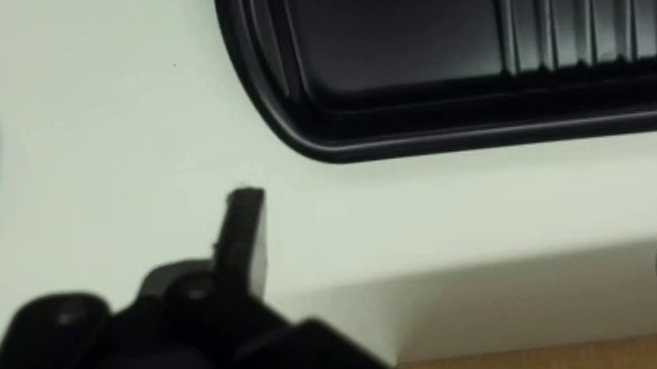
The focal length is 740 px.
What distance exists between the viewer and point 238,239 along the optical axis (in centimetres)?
13.4

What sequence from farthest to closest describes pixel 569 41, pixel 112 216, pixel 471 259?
1. pixel 112 216
2. pixel 471 259
3. pixel 569 41

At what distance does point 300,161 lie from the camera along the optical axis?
397 mm

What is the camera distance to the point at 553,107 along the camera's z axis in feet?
1.12

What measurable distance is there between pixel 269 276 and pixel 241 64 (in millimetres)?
144

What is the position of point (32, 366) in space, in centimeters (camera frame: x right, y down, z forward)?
(-3.9, 2.4, 9.9)

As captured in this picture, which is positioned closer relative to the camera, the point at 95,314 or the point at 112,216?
the point at 95,314

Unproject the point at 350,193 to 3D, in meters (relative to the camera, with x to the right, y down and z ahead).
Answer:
(0.012, 0.004, 0.401)

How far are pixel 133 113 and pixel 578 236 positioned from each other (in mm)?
246

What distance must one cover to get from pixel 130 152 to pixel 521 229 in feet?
0.71

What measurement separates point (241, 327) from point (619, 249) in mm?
325

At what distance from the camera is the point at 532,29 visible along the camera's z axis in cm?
34.0

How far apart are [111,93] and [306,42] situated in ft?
0.38

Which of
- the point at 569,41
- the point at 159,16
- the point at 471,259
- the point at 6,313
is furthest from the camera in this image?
the point at 6,313

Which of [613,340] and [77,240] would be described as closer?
[613,340]

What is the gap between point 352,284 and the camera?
1.406 ft

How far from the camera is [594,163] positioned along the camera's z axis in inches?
14.51

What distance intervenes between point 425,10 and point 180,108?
142mm

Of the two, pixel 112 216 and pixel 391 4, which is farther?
pixel 112 216

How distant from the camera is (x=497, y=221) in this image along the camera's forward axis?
393 millimetres

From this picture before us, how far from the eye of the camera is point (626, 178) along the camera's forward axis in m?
0.37

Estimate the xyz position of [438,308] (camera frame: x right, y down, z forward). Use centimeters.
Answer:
(6.2, 7.0, 42.6)

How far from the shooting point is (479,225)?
39.6cm
